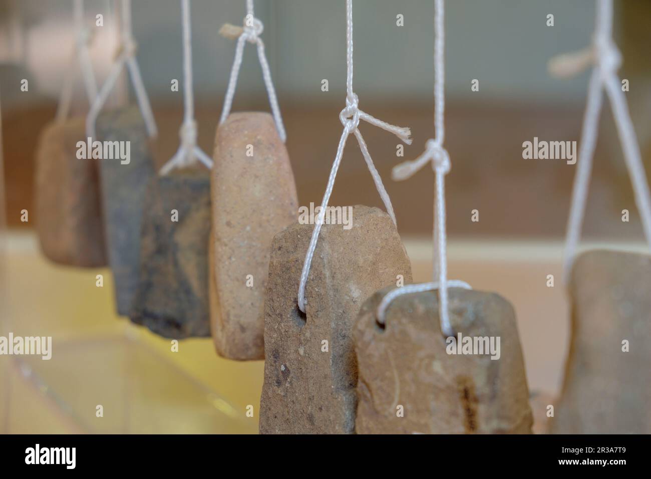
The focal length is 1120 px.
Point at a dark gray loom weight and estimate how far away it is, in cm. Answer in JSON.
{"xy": [124, 198], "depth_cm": 59.0}
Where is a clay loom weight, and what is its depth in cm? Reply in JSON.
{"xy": [247, 228], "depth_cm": 47.3}
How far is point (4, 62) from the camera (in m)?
0.789
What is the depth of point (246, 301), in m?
0.476
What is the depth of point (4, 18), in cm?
79.3
